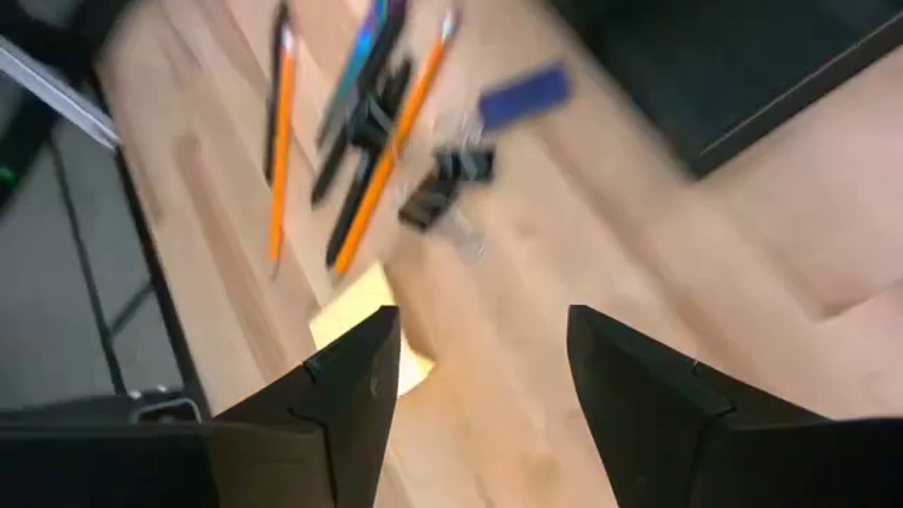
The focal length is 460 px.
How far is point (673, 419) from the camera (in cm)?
6.6
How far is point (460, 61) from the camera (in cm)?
26.7
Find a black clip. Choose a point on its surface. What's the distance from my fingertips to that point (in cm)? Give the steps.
Where the fingertips would meet: pixel (494, 332), depth: about 10.9 cm
Black clip: pixel (445, 185), depth: about 26.3 cm
Forward = object depth - fingertip depth = 26.3 - 10.9 = 15.4 cm
Right of the fingertips: about -1.3 cm
Down from the fingertips: about -5.8 cm
Total distance = sqrt(forward^2 + right^2 + down^2) = sqrt(15.4^2 + (-1.3)^2 + (-5.8)^2) = 16.5 cm
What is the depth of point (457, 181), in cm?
26.1
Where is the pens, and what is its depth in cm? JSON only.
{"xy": [329, 168], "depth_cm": 30.9}
